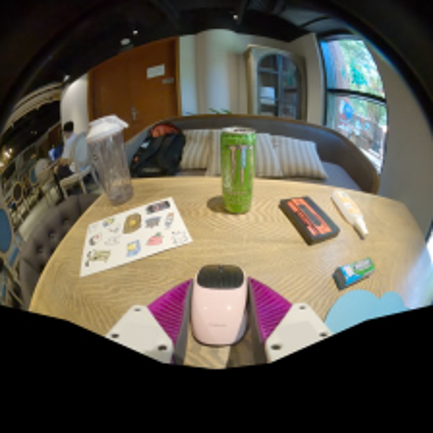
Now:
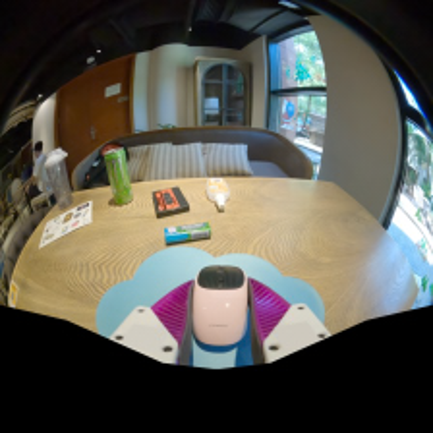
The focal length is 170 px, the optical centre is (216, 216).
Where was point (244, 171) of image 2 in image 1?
[320, 173]
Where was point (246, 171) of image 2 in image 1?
[322, 173]
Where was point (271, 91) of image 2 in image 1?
[328, 89]
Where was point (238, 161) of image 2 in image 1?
[313, 160]
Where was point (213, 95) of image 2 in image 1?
[268, 85]
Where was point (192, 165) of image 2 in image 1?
[265, 158]
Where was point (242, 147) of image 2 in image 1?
[312, 145]
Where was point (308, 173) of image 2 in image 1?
[375, 184]
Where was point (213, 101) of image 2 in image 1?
[269, 90]
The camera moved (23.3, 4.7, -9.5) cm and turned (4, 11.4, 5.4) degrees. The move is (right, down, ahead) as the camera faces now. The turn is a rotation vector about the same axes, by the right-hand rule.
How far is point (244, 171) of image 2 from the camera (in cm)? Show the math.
Same point in image 1: (320, 173)
Lens distortion: too large to triangulate
Depth by eye ≈ 107.6 cm
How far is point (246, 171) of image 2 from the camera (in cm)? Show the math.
Same point in image 1: (322, 173)
Lens distortion: too large to triangulate
Depth by eye ≈ 107.8 cm
